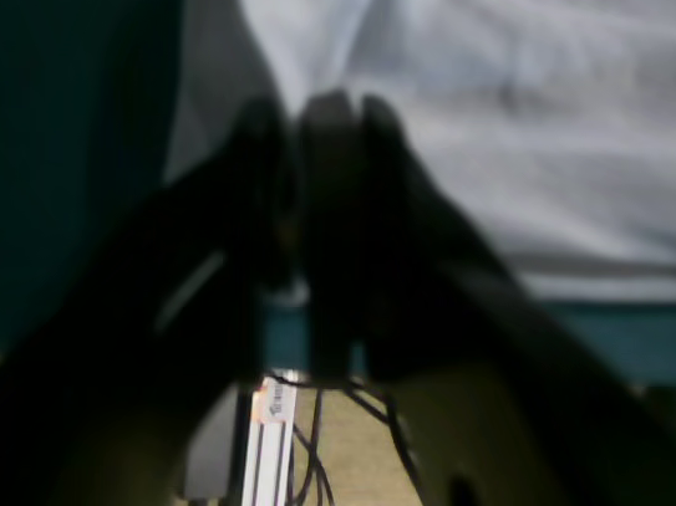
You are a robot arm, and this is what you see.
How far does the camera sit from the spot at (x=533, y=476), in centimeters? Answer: 6.2 centimeters
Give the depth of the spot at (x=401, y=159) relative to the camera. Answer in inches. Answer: 3.6 inches
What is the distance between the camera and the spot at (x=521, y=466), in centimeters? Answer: 6.4 centimeters
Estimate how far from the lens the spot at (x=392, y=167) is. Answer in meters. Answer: 0.091 meters
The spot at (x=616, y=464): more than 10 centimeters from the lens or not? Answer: no
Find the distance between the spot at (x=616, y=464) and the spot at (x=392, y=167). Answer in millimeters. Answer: 47 millimeters
